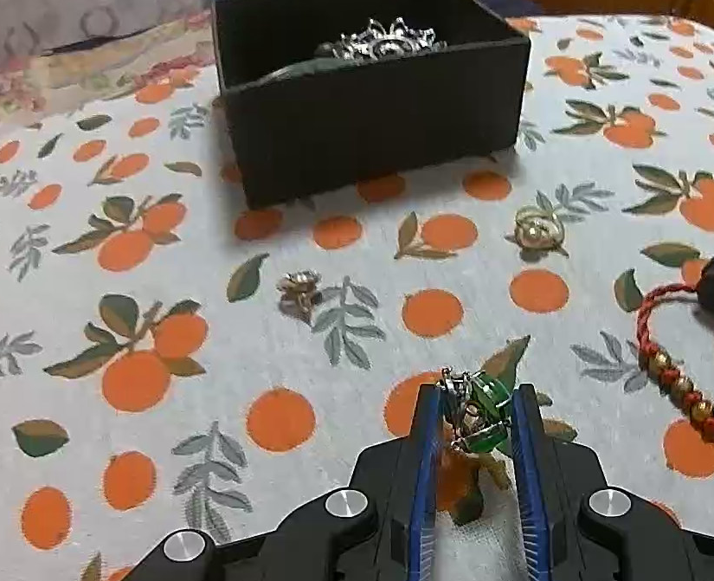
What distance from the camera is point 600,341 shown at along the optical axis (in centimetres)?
16.3

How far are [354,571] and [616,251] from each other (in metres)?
0.17

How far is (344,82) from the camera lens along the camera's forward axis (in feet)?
0.62

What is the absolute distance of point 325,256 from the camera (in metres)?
0.20

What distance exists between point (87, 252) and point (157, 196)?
0.138ft

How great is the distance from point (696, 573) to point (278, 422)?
0.12 metres

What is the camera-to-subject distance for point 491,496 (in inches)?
5.26

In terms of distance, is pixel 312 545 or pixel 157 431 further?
pixel 157 431

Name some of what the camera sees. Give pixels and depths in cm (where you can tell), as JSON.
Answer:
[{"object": "green pendant", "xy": [479, 416], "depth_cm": 12.5}, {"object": "small brooch-like trinket", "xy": [298, 287], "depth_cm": 18.8}, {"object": "red bracelet", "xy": [686, 372]}, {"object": "black box", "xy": [375, 112], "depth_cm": 20.2}, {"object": "orange-print tablecloth", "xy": [45, 337], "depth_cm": 18.5}, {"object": "gold ring", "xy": [537, 224]}]

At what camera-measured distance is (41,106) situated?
995 millimetres

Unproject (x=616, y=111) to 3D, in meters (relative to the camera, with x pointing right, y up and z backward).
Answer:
(0.142, 0.101, -0.260)

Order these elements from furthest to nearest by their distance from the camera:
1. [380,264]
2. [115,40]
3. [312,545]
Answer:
[115,40] → [380,264] → [312,545]

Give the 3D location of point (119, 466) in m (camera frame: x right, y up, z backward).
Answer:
(-0.077, -0.054, -0.149)

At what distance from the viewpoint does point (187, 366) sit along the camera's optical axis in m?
0.17

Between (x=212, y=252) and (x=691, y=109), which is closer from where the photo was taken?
(x=212, y=252)

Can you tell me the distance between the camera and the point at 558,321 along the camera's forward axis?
6.71 inches

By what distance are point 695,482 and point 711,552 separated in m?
0.08

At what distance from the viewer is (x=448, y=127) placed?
218 mm
